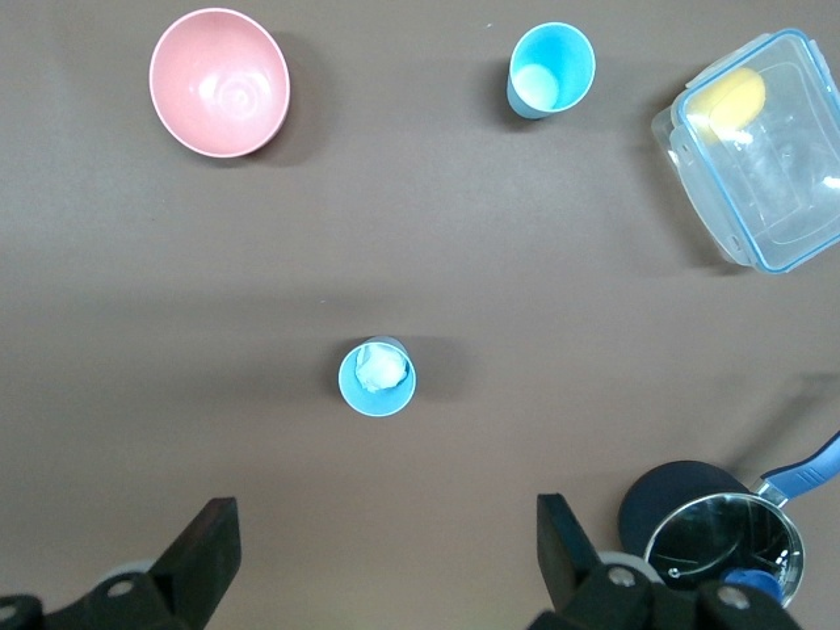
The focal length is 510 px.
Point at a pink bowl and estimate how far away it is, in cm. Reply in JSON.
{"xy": [217, 72], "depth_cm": 51.9}
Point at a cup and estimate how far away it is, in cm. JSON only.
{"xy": [553, 59], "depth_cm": 50.8}
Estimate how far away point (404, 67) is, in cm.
52.9
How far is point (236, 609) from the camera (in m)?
0.646
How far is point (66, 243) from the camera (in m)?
0.562
